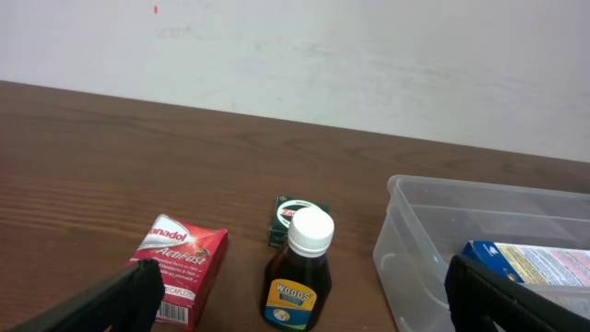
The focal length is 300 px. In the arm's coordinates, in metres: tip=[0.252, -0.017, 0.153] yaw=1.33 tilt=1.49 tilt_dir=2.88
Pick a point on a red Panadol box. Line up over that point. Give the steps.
Red Panadol box: pixel (180, 270)
Spot straight below the gripper: below the picture
Error right in the picture ≈ -0.069 m
Error up in the picture ≈ 0.097 m
Picture right, in the arm's axes = (cos(yaw), sin(yaw)) = (cos(1.33), sin(1.33)) = (0.238, 0.971)
Picture up, in the arm's axes = (-sin(yaw), cos(yaw)) = (-0.971, 0.238)
Move = error right × picture right + error up × picture up = -0.069 × (0.238, 0.971) + 0.097 × (-0.971, 0.238) = (-0.111, -0.044) m
Goal = tip + move = (0.252, -0.017) + (-0.111, -0.044) = (0.141, -0.061) m
Length of the move = √((-0.111)² + (-0.044)²) = 0.119 m
Already lined up (within 0.02 m)? 0.119 ≥ 0.02, so no
